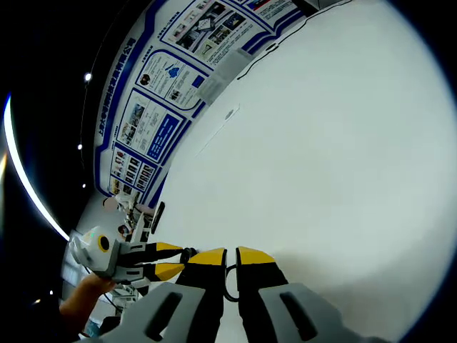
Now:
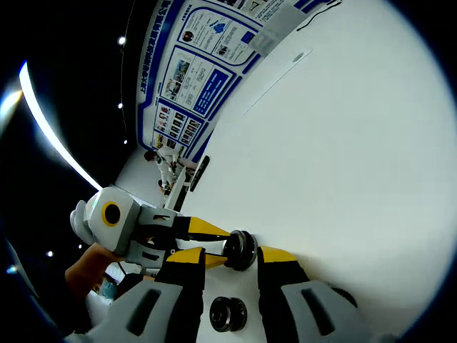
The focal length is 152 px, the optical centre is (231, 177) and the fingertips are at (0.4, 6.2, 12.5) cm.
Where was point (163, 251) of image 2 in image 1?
[141, 268]
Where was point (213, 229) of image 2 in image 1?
[171, 246]
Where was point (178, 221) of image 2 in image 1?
[149, 246]
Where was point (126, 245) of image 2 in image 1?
[113, 268]
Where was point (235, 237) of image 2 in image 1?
[187, 250]
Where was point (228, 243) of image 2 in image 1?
[182, 255]
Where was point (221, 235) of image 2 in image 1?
[176, 249]
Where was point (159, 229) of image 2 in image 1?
[137, 253]
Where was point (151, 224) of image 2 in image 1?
[129, 253]
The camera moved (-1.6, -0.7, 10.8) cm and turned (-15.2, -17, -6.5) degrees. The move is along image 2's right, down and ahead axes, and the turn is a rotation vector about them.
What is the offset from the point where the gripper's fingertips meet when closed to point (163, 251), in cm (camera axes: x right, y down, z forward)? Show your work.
Match in image 1: (141, 268)
Lens distortion: too large to triangulate
Depth by eye ≈ 13.5 cm
Right of the camera ≈ -7.2 cm
Down from the camera ≈ 7.9 cm
From the fingertips = (right, down, depth) − fingertips = (-7.2, 7.9, 13.5) − (0.4, 6.2, 12.5) = (-7.6, 1.7, 1.0) cm
Between the fingers? no
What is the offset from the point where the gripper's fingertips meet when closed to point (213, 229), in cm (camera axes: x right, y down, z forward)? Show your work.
Match in image 1: (171, 246)
Lens distortion: too large to triangulate
Depth by eye ≈ 15.4 cm
Right of the camera ≈ -1.9 cm
Down from the camera ≈ 5.5 cm
From the fingertips = (right, down, depth) − fingertips = (-1.9, 5.5, 15.4) − (0.4, 6.2, 12.5) = (-2.3, -0.7, 2.9) cm
Between the fingers? no
